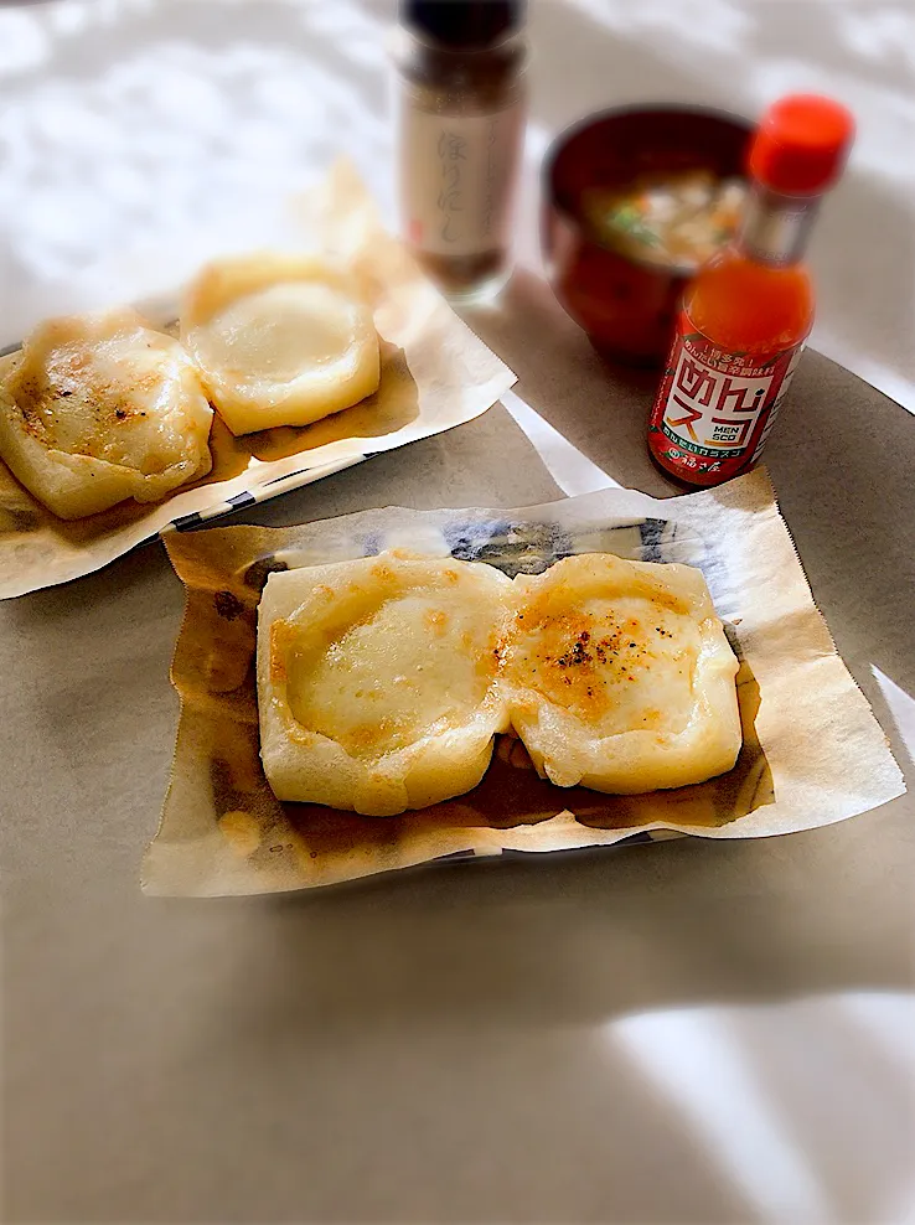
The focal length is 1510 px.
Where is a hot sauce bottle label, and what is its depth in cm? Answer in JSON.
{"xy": [717, 406], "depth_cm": 49.1}
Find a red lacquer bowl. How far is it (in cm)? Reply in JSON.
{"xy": [603, 269], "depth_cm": 52.2}
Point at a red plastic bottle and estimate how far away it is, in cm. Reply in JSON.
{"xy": [749, 303], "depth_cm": 45.5}
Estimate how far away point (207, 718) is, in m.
0.46
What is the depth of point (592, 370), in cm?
57.6
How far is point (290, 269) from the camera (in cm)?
55.3
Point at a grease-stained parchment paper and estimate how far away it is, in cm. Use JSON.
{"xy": [515, 806], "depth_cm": 45.8}
